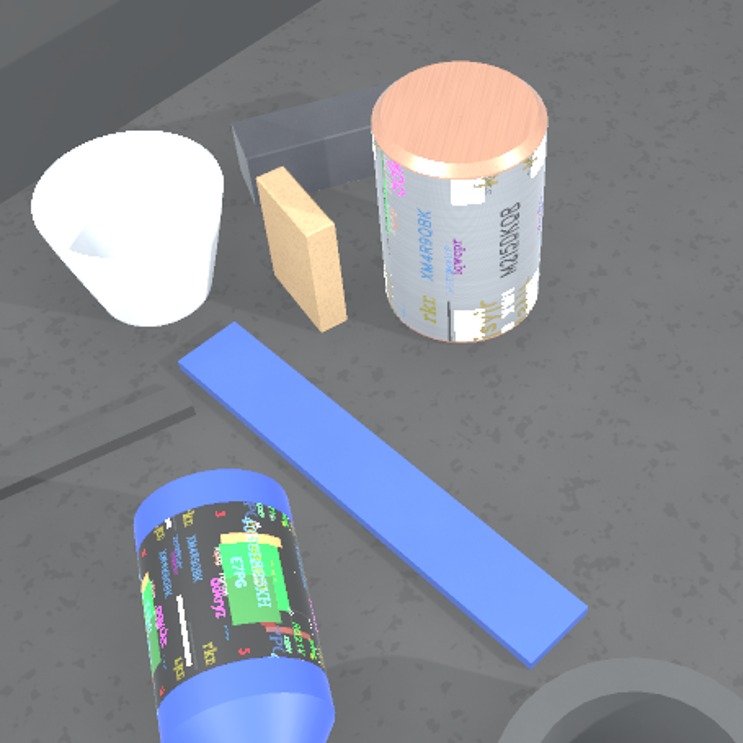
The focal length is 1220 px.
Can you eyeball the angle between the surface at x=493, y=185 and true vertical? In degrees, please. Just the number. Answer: 0
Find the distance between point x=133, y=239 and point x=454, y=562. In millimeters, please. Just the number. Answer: 244
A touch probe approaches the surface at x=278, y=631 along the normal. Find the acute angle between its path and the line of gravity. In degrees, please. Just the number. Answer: 35
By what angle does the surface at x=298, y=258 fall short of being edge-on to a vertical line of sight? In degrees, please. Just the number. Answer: 0
